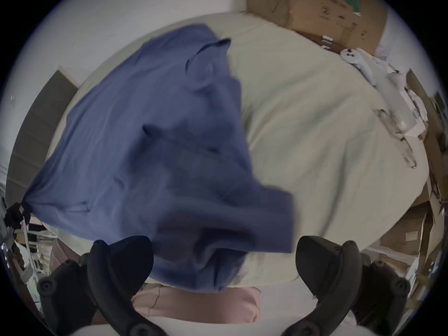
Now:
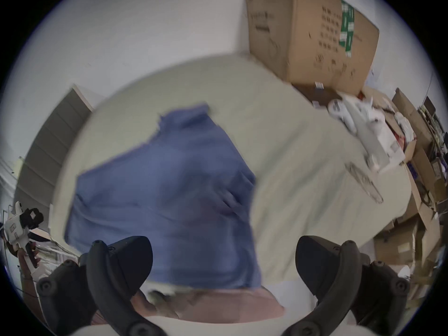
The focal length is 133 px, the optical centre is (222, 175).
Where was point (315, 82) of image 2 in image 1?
[322, 35]
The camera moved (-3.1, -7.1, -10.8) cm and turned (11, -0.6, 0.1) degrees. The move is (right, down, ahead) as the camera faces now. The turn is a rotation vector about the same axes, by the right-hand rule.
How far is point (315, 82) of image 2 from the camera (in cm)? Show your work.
Match in image 1: (322, 35)
Lens distortion: too large to triangulate
Depth by eye: about 40.3 cm
